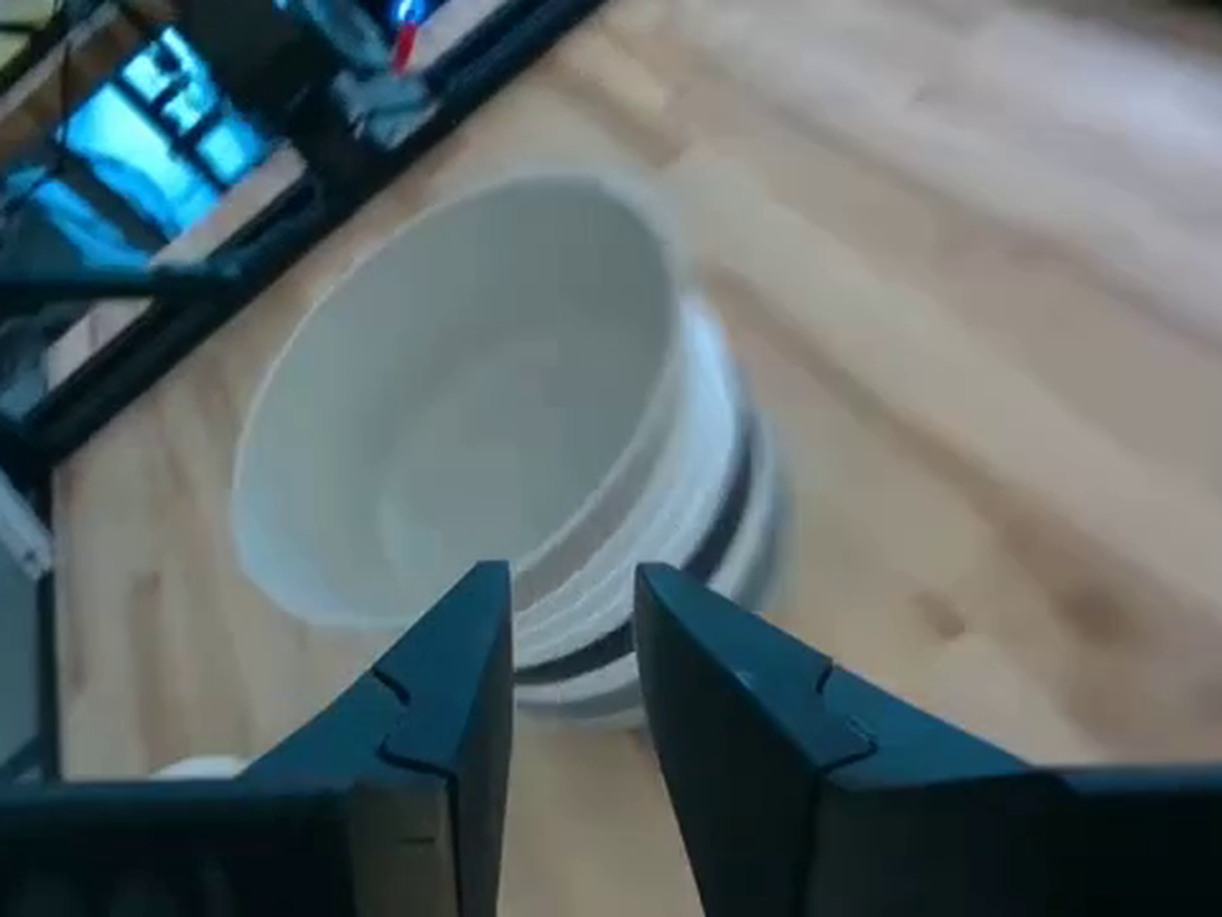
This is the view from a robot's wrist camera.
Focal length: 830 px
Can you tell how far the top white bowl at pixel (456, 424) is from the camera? 32.8 cm.
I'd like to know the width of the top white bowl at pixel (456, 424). I'd estimate 16.5 cm.
